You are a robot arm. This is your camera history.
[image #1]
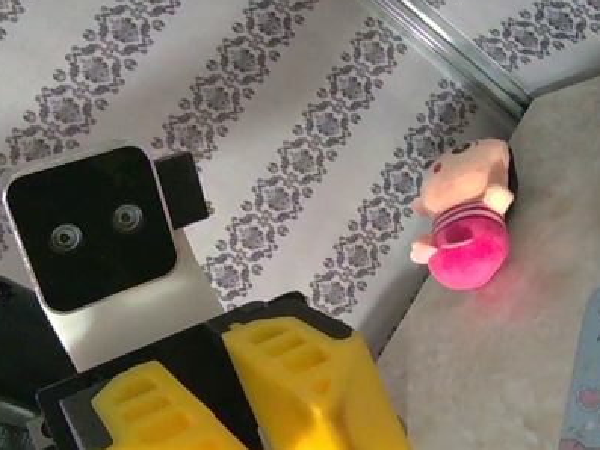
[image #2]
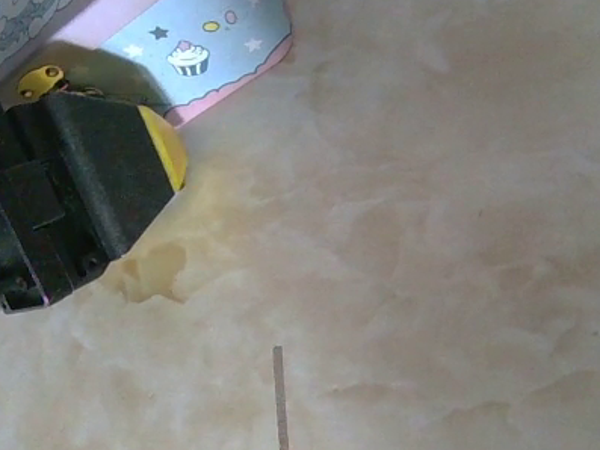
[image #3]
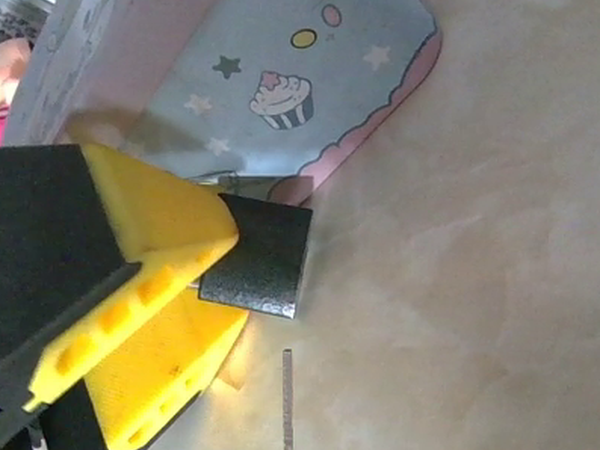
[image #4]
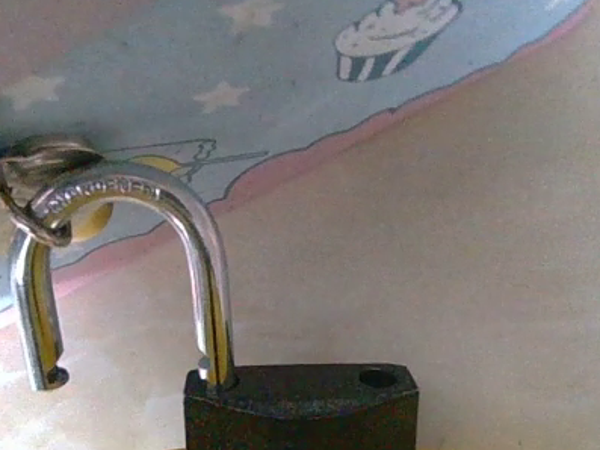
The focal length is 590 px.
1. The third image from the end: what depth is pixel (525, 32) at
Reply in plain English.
Pixel (525, 32) lies at roughly 0.199 m from the camera.
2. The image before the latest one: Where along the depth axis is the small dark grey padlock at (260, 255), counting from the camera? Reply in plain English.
The estimated depth of the small dark grey padlock at (260, 255) from the camera is 0.159 m.
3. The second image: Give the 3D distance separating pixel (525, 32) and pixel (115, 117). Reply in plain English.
The direct distance between pixel (525, 32) and pixel (115, 117) works out to 0.143 m.
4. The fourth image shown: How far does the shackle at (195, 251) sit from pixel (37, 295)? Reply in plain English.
Going straight from pixel (37, 295) to the shackle at (195, 251) covers 0.024 m.
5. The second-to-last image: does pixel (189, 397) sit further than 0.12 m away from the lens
Yes
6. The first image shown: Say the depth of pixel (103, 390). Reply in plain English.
The camera sees pixel (103, 390) at a depth of 0.141 m.
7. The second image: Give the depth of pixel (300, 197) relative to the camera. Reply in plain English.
Looking through the camera, pixel (300, 197) is about 0.229 m away.
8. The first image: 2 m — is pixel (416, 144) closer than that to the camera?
Yes
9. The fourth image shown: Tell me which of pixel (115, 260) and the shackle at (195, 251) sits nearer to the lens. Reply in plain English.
Weighing pixel (115, 260) against the shackle at (195, 251) for camera distance, the nearer is the shackle at (195, 251).
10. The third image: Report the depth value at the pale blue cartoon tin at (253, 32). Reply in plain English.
Seen from the camera, the pale blue cartoon tin at (253, 32) lies at a depth of 0.138 m.
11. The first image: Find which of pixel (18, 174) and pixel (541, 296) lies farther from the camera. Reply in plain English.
Of pixel (18, 174) and pixel (541, 296), the more remote from the camera is pixel (541, 296).
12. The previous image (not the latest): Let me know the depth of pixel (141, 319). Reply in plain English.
As far as I can tell, pixel (141, 319) is 0.133 m from the camera.
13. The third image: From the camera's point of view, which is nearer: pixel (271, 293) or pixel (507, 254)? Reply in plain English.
Looking at pixel (271, 293) and pixel (507, 254), what sits nearer the lens is pixel (507, 254).
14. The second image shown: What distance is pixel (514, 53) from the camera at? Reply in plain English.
Pixel (514, 53) appears at a camera distance of 0.199 m.
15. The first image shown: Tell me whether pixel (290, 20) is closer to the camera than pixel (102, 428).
No
